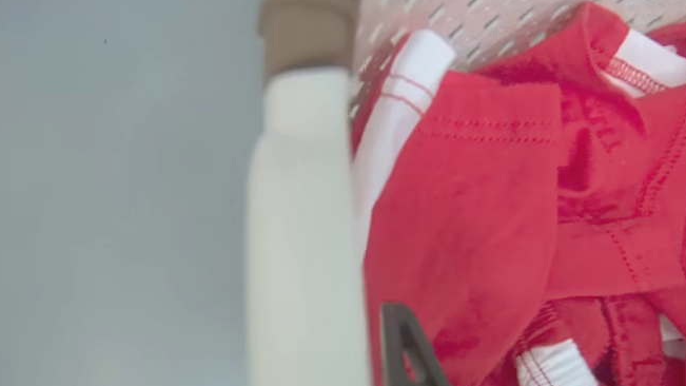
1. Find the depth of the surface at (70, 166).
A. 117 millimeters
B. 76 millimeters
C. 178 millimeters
C
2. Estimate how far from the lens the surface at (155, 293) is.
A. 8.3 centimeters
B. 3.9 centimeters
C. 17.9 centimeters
C
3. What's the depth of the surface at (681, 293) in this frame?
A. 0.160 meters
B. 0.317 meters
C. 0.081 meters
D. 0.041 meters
A
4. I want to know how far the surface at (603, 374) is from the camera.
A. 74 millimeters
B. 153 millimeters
B
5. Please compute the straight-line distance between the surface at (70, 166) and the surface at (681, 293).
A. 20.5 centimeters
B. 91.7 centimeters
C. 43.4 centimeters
A
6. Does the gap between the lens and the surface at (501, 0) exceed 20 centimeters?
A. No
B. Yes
A
